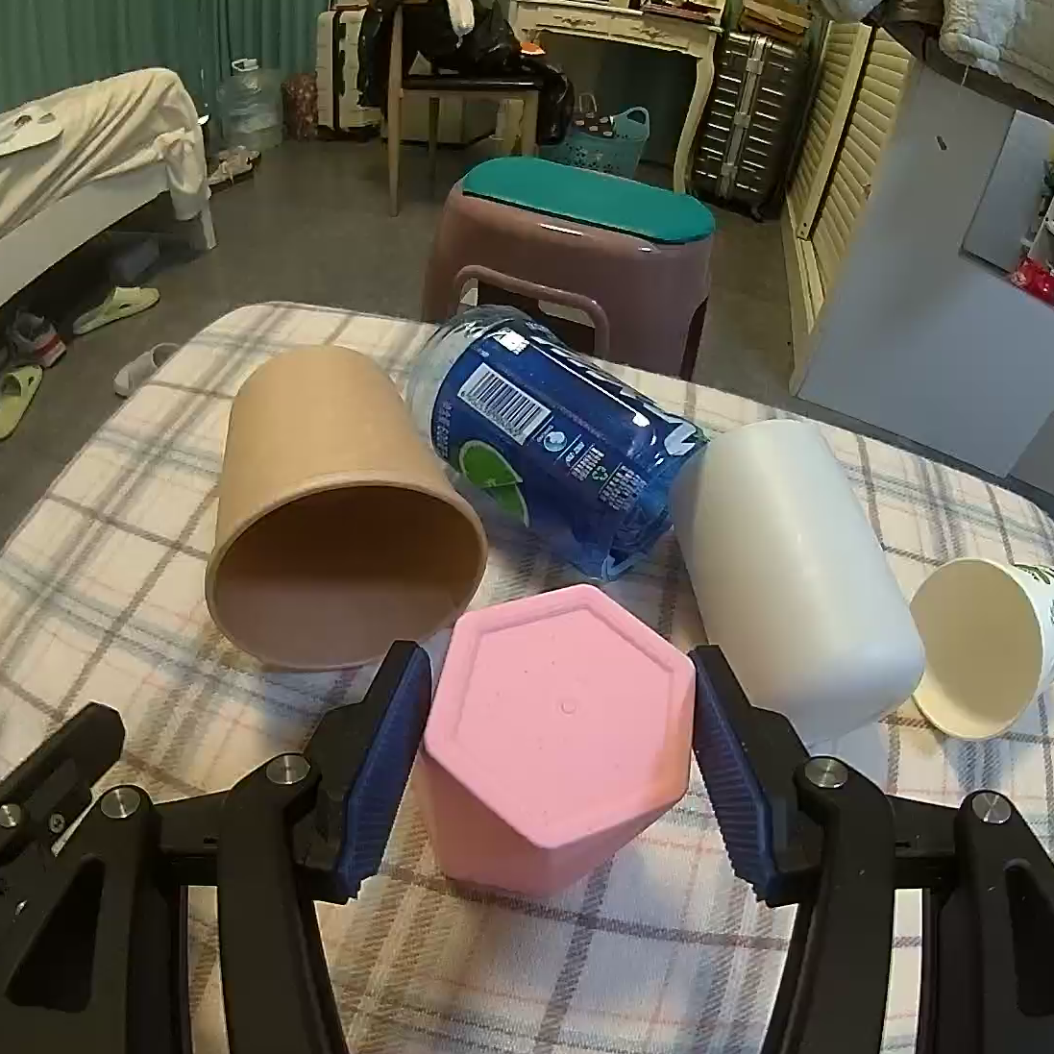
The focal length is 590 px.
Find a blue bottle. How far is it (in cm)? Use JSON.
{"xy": [570, 453], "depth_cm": 19.5}
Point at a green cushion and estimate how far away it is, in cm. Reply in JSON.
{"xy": [576, 193], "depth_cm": 63.3}
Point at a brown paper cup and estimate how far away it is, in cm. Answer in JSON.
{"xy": [346, 540], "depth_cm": 22.8}
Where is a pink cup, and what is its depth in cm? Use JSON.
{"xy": [559, 714], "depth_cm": 9.9}
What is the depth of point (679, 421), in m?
0.20
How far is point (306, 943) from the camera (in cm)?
4.6
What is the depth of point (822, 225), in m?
1.53
